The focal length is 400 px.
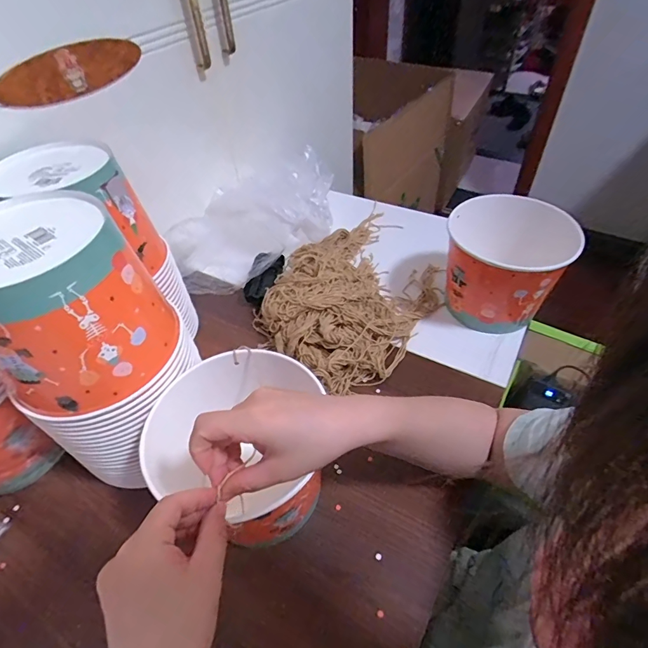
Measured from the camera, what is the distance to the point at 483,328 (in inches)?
23.42

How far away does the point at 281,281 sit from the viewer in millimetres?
611

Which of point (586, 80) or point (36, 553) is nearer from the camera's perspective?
point (36, 553)

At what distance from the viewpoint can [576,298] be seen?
2.916 feet

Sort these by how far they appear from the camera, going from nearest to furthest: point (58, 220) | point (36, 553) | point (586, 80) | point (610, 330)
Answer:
point (58, 220), point (36, 553), point (586, 80), point (610, 330)

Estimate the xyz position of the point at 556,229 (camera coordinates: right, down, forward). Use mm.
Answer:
(342, -140, 590)

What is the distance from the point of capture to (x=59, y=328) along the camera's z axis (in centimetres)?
29.4

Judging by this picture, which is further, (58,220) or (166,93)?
(166,93)

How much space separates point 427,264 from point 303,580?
522mm

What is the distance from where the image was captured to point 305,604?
0.37 meters

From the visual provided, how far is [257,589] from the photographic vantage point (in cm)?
37.4

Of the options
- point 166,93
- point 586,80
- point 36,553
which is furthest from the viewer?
point 166,93

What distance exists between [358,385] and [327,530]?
7.24 inches

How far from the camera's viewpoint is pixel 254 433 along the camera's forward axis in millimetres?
263

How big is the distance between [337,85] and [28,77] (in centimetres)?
76.2

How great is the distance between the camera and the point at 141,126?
722 millimetres

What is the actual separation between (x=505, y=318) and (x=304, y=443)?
0.41 metres

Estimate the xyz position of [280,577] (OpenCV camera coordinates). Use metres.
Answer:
(-0.042, 0.241, 0.383)

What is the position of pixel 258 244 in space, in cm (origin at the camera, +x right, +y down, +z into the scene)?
(-11.5, -14.1, 70.8)

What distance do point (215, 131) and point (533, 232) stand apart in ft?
1.85

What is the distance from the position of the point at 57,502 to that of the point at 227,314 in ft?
1.06

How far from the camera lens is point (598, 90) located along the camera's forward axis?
0.58 metres

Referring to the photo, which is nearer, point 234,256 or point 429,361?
point 429,361
